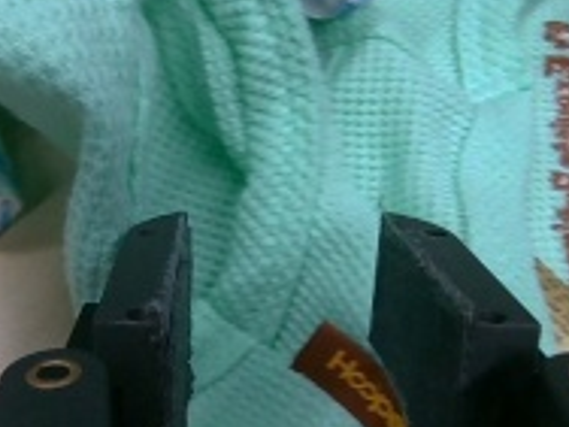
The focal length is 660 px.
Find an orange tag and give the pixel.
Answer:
(355, 395)

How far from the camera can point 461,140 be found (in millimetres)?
159

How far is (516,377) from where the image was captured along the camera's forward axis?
73mm

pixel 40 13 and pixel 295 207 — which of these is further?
pixel 295 207

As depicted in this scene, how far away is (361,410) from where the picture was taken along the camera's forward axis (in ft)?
0.397

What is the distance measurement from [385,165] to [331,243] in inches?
1.39

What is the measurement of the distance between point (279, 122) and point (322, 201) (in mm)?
17

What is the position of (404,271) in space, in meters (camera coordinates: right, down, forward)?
(0.016, 0.008, 0.092)

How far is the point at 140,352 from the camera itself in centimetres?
7.1

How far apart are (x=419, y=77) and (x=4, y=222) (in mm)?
102

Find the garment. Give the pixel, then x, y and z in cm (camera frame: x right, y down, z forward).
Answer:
(494, 168), at (4.8, -1.0, 15.7)

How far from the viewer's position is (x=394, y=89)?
15.8cm

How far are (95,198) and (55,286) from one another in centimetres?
4.9

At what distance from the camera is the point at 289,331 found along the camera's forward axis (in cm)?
12.5

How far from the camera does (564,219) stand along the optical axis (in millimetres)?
156

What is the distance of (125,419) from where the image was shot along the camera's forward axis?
2.83 inches

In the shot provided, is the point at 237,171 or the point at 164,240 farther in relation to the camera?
the point at 237,171

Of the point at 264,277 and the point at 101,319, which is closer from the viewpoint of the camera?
the point at 101,319

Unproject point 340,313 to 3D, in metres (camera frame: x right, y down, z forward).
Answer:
(0.010, 0.019, 0.124)
